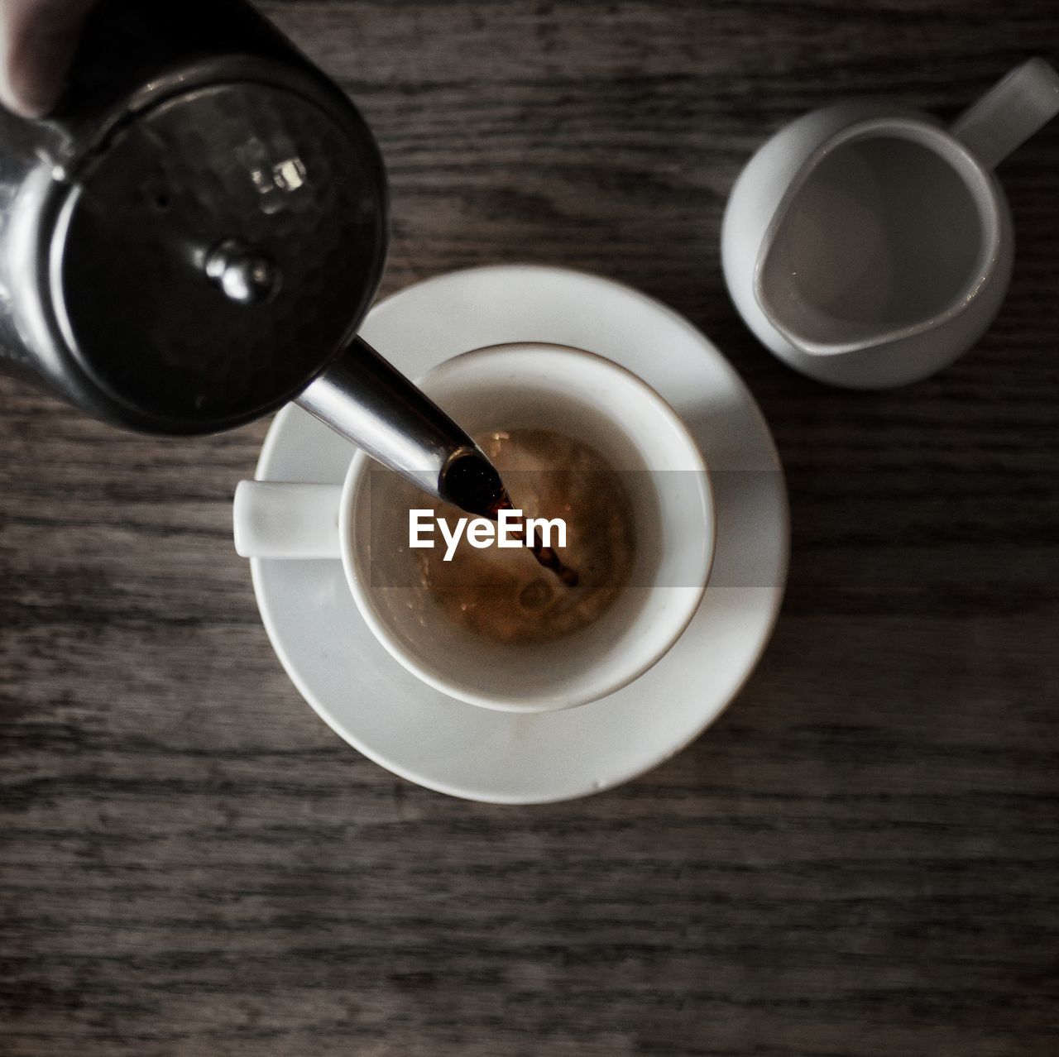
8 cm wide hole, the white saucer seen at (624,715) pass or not No.
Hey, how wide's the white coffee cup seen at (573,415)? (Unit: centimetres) About 9.7 cm.
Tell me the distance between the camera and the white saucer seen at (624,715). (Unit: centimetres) About 42.3 cm.
